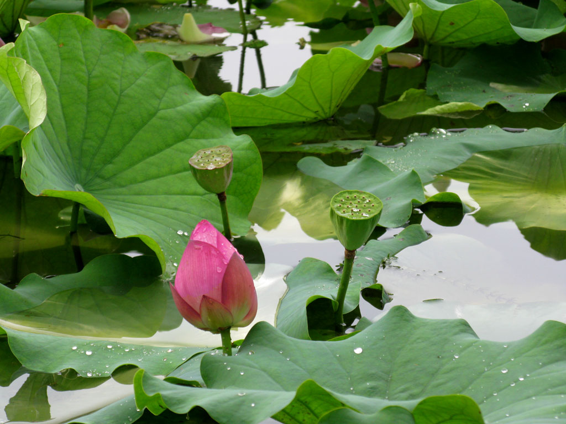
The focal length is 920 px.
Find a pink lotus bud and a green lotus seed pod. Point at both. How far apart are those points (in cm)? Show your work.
Pink lotus bud: pixel (214, 282), depth ≈ 88.2 cm
Green lotus seed pod: pixel (354, 216), depth ≈ 91.9 cm
Offset in the image plane ≈ 15.1 cm
Depth offset = 91.9 − 88.2 = 3.7 cm
Distance = √(offset in the image plane² + depth offset²) = √(15.1² + 3.7²) = 15.5 cm
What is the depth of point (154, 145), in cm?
126.5
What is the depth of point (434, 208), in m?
1.33
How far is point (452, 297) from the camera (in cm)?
108.7
